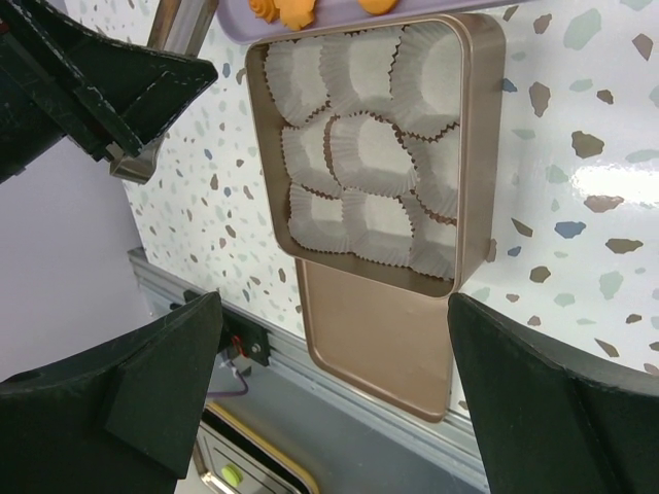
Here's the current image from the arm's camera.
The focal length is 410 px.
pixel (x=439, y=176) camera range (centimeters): 29.5
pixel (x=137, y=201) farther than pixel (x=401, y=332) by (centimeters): 27.2
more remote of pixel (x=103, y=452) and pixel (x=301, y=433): pixel (x=301, y=433)
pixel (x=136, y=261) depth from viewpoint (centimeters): 78.6
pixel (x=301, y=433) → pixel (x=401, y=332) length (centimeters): 33.1
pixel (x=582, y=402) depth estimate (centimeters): 6.7
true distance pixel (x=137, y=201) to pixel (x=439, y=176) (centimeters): 56.8
